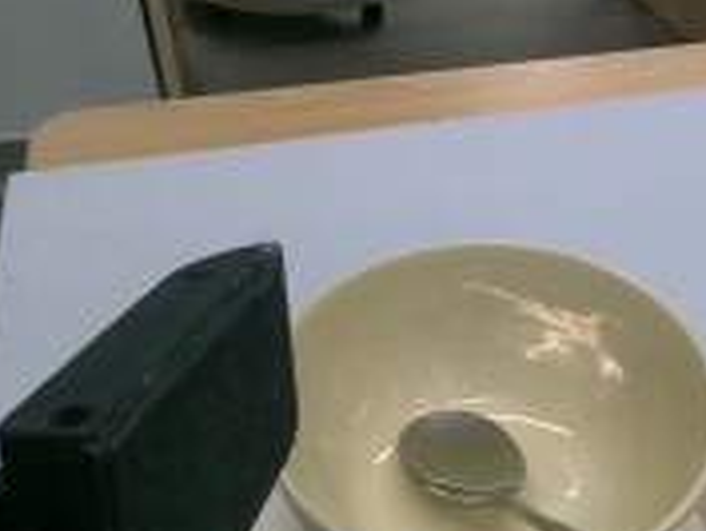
1. Tell me how far into the scene the spot at (141,73) sits, measured from the camera. Use centimetres. Leave out the unit.
148
2. From where this photo was taken, how far away is the spot at (568,381)? Use centimetres. Leave out the unit.
27
3. How far back is the spot at (580,41) relative to the spot at (53,29), as seen by the camera? Use centimetres. Leave out the unit.
48
4. Judging from the image, how far is the spot at (141,73) from the spot at (580,41)? Use centimetres. Leave out the unit.
95
5. If you measured from the camera, would the spot at (668,457) or the spot at (161,441) be closer?
spot at (161,441)
6. From this vantage point, how far off is the spot at (560,473)? Use centimetres. Leave out the unit.
27
